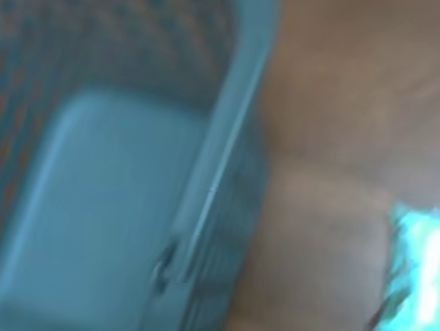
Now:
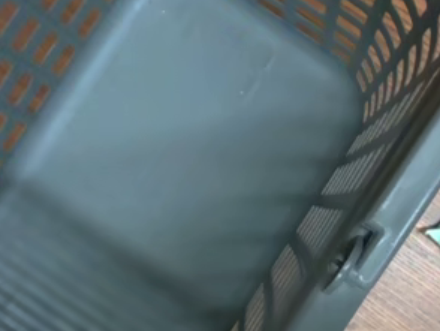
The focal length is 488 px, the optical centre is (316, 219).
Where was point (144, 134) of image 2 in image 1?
[92, 232]
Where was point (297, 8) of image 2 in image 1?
[181, 90]
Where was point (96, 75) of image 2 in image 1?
[41, 196]
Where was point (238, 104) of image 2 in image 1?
[164, 183]
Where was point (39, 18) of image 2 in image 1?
out of view
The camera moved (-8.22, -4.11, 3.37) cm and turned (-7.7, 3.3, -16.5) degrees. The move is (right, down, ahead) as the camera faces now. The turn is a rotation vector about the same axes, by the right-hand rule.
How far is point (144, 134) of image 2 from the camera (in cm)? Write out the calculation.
Same point in image 1: (92, 232)
Lens distortion: small
Corrected for the turn = (92, 232) rotated by (7.7, -3.3, 16.5) degrees = (69, 95)
Disparity in x = 69 - 144 = -75 px
Pixels from centre = 69 - 316 = -247 px
Depth = (focal length * move right - pixels from centre * move ahead) / disparity = (488 * (-8.22) - (-247) * 3.37) / (-75) = (-4011.36 - (-832.39)) / (-75) = -3178.97 / (-75) = 42.4 cm
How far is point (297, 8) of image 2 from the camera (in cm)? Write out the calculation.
Same point in image 1: (181, 90)
Lens distortion: small
Corrected for the turn = (181, 90) rotated by (7.7, -3.3, 16.5) degrees = (198, -25)
Disparity in x = 198 - 297 = -99 px
Pixels from centre = 198 - 316 = -118 px
Depth = (focal length * move right - pixels from centre * move ahead) / disparity = (488 * (-8.22) - (-118) * 3.37) / (-99) = (-4011.36 - (-397.66)) / (-99) = -3613.7 / (-99) = 36.5 cm
